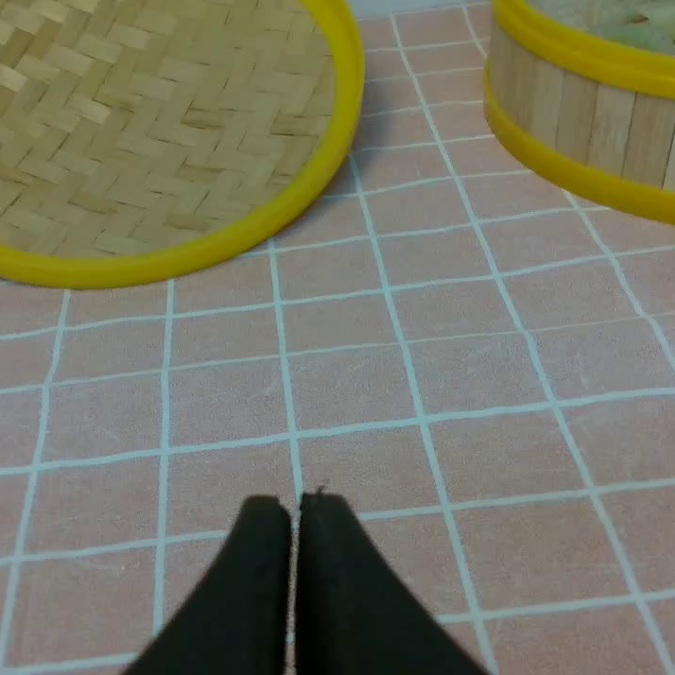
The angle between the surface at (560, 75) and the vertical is 1°.
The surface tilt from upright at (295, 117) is 70°.
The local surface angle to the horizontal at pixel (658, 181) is 86°.
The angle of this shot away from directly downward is 48°.
